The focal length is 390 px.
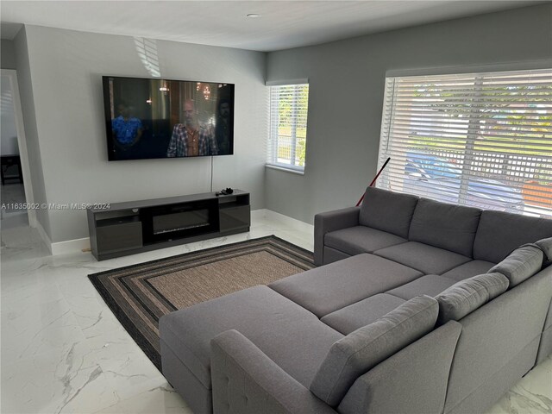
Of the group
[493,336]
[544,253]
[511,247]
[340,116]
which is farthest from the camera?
[340,116]

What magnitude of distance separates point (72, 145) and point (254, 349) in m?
3.67

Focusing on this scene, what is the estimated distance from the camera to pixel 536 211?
324 centimetres

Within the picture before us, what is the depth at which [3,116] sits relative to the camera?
793 cm

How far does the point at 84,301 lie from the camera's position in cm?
340

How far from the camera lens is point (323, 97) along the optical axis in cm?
489

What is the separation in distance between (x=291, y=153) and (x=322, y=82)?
118 cm

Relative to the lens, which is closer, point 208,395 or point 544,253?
point 208,395

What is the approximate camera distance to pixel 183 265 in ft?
13.8

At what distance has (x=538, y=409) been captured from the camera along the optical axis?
7.34 ft

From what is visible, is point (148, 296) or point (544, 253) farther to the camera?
point (148, 296)

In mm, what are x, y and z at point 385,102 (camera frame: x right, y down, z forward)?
(1182, -1135, 4199)

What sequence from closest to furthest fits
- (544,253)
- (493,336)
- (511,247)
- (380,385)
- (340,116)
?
(380,385) → (493,336) → (544,253) → (511,247) → (340,116)

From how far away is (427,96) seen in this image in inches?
152

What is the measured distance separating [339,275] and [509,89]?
217cm

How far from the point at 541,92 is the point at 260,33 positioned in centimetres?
270

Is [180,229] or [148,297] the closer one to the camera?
[148,297]

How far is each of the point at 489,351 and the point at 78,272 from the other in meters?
3.70

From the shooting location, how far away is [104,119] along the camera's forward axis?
14.5 ft

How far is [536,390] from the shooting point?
2.40 meters

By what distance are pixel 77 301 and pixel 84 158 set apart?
1778mm

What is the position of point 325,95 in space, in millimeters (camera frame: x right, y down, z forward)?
(621, -1398, 4852)

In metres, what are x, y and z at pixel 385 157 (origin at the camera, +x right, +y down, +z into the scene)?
(1.22, -0.55, 4.33)
